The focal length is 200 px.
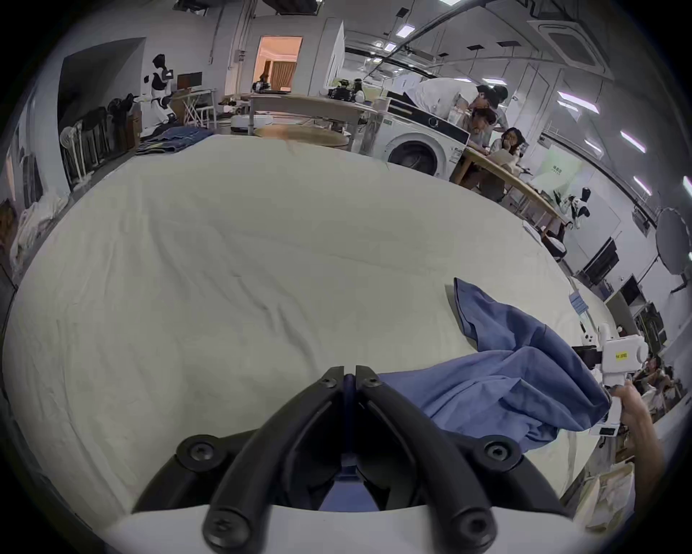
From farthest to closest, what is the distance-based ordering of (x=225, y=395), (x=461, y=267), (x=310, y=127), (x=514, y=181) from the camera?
(x=310, y=127), (x=514, y=181), (x=461, y=267), (x=225, y=395)

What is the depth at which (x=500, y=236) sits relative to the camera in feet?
1.80

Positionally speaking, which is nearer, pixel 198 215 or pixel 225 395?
pixel 225 395

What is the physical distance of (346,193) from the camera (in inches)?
16.92

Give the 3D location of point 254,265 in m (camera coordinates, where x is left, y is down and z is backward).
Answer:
(0.116, -0.015, -0.244)

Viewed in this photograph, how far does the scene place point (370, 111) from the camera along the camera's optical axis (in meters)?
0.92

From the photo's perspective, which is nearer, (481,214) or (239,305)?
(239,305)

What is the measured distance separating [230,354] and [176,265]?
0.483ft

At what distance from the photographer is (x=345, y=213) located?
37.1 centimetres

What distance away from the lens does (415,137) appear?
1.02 metres

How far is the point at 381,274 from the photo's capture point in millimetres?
290

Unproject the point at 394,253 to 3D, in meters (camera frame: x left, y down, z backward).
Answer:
(-0.079, -0.040, -0.329)

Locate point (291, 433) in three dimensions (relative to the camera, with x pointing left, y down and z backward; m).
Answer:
(0.021, 0.059, -0.061)

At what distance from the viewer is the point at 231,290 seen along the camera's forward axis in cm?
21.3

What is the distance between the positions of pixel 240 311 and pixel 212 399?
97 mm

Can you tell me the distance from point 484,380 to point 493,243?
1.528 ft

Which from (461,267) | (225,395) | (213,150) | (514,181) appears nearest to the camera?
(225,395)

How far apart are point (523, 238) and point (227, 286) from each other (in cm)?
101.7

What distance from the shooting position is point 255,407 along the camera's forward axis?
5.78 inches

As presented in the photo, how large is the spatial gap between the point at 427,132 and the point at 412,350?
129.9cm

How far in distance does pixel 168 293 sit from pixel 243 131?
12.235ft

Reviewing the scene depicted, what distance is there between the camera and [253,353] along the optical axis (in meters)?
0.18
